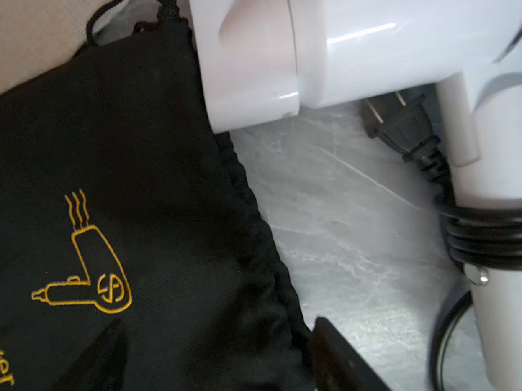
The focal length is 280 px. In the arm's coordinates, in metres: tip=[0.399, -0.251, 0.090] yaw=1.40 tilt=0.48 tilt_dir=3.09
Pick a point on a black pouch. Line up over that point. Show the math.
Black pouch: pixel (60, 242)
Where the gripper would land: (227, 275)
Gap right in the image ≈ -0.100 m
Gap up in the image ≈ 0.013 m
Image right, in the arm's axes = (cos(yaw), sin(yaw)) = (cos(1.40), sin(1.40)) = (0.170, 0.985)
Image up, in the arm's axes = (-sin(yaw), cos(yaw)) = (-0.985, 0.170)
Move = gap right × image right + gap up × image up = -0.100 × (0.170, 0.985) + 0.013 × (-0.985, 0.170) = (-0.030, -0.096) m
Goal = tip + move = (0.399, -0.251) + (-0.030, -0.096) = (0.369, -0.347) m
Distance to move = √((-0.030)² + (-0.096)²) = 0.101 m
Already lined up (within 0.02 m)? 0.101 ≥ 0.02, so no
